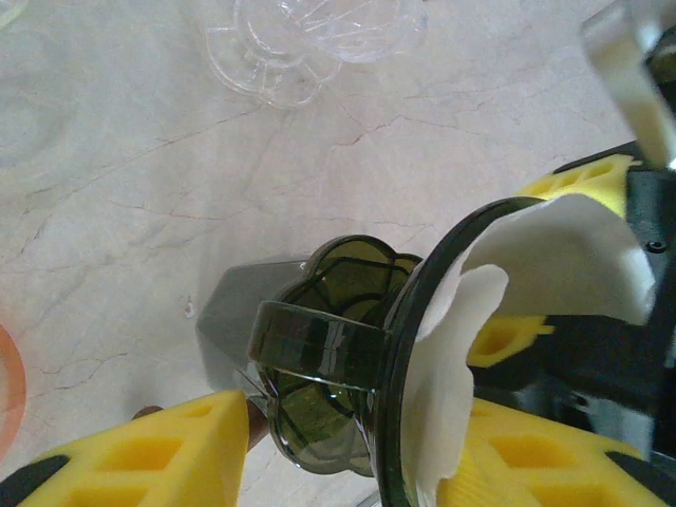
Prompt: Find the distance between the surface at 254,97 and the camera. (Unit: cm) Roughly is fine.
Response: Approx. 25 cm.

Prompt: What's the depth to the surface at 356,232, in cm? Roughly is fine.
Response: Approx. 29 cm.

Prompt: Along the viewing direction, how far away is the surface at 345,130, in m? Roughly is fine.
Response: Approx. 0.29 m.

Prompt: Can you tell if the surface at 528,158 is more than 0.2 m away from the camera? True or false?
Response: True.

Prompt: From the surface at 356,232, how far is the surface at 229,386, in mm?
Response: Approx. 128 mm.

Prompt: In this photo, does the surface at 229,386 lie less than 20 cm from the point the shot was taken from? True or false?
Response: False.

